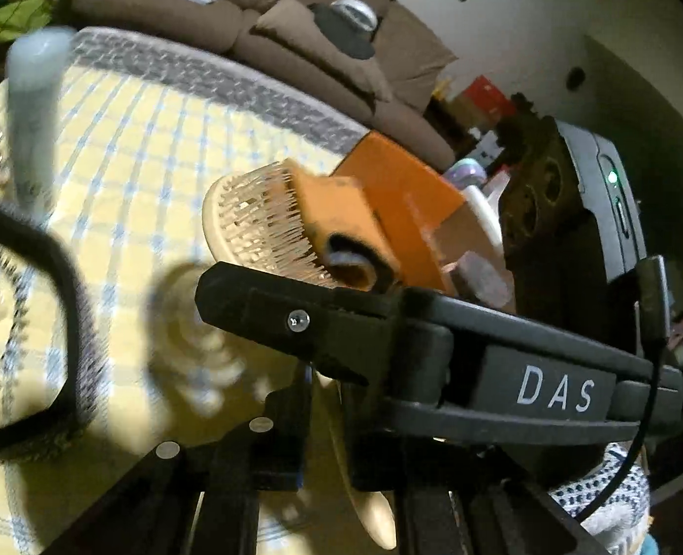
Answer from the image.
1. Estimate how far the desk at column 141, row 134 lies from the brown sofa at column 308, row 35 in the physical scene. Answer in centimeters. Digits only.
82.1
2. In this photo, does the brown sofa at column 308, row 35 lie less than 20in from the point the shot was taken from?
no
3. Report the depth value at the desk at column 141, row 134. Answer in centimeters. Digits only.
20.8
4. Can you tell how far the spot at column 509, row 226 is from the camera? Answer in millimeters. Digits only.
139
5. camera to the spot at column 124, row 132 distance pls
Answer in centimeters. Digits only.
19.5
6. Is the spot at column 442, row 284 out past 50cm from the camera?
no
